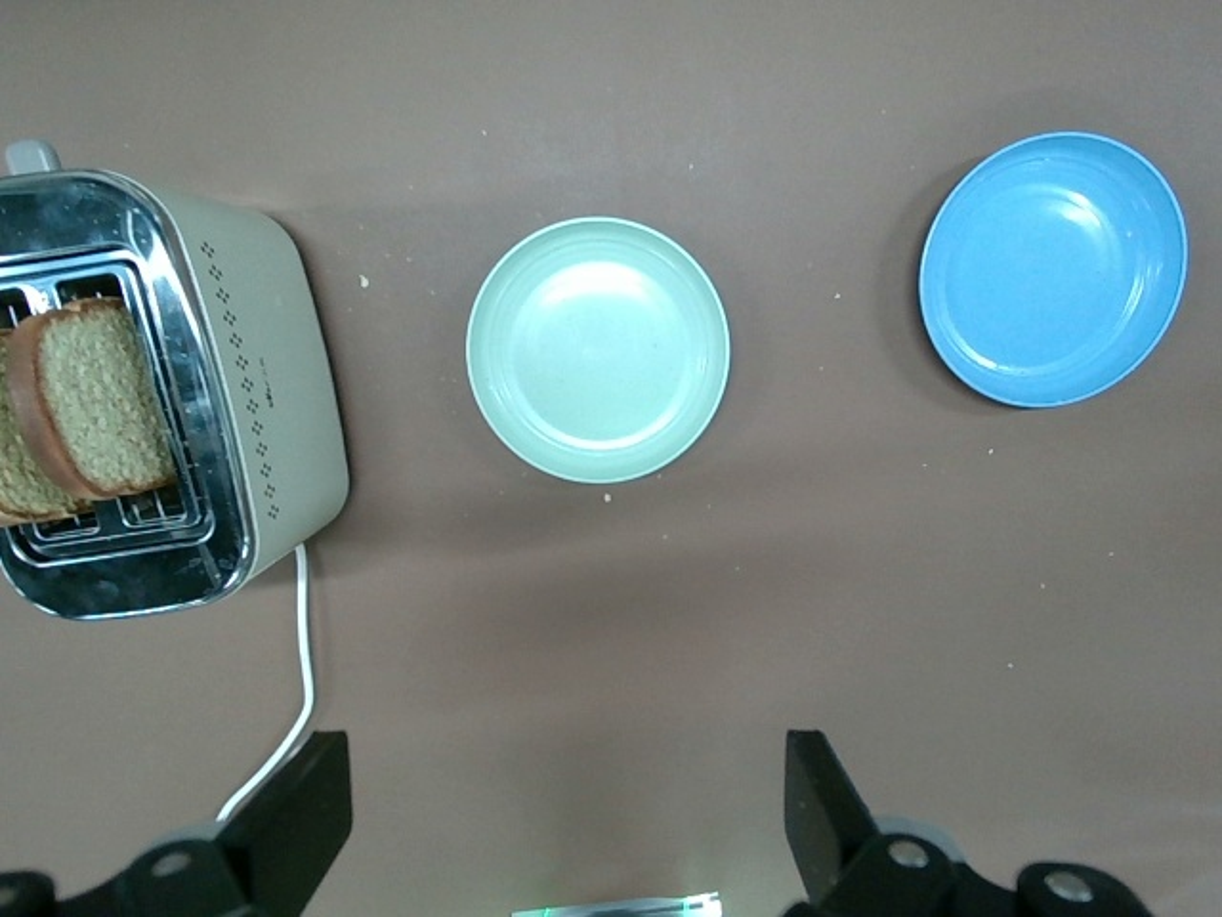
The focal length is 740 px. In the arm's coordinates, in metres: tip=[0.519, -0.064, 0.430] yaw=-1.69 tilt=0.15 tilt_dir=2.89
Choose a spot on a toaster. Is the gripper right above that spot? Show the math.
Toaster: at (205, 272)
Spot straight below the gripper: (614, 417)
Gap right in the image ≈ -0.225 m
Gap up in the image ≈ 0.114 m
Image right, in the arm's axes = (cos(yaw), sin(yaw)) = (cos(-1.69), sin(-1.69)) = (-0.119, -0.993)
Image up, in the arm's axes = (-sin(yaw), cos(yaw)) = (0.993, -0.119)
Move = gap right × image right + gap up × image up = -0.225 × (-0.119, -0.993) + 0.114 × (0.993, -0.119) = (0.140, 0.210) m
Goal = tip + move = (0.519, -0.064) + (0.140, 0.210) = (0.659, 0.146) m
Distance to move = √(0.140² + 0.210²) = 0.252 m
Lined up (within 0.02 m)? 0.252 ≥ 0.02, so no
